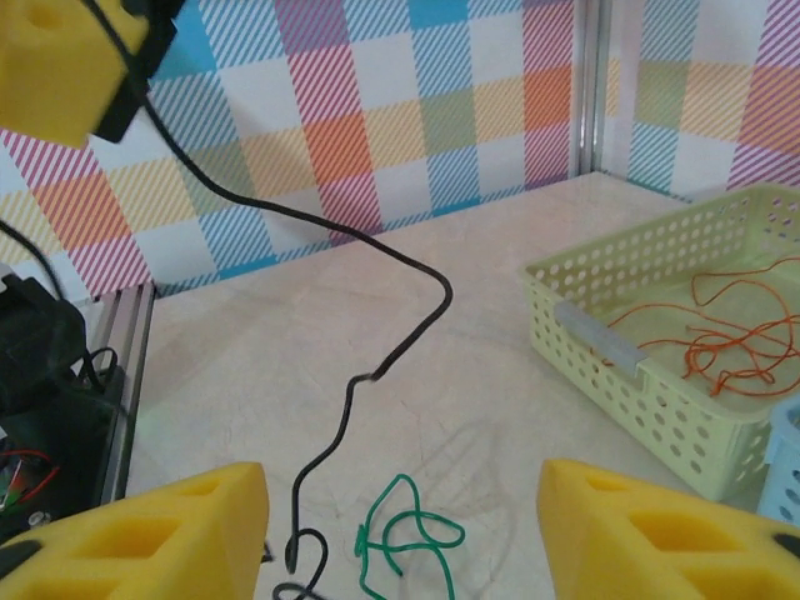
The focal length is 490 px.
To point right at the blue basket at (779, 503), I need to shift 0.206 meters to the right and 0.141 meters down.
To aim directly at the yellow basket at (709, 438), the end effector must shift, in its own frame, down.
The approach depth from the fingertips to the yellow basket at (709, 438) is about 0.145 meters.
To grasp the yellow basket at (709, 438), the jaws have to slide right.
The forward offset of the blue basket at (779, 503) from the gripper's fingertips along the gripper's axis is 0.121 meters.
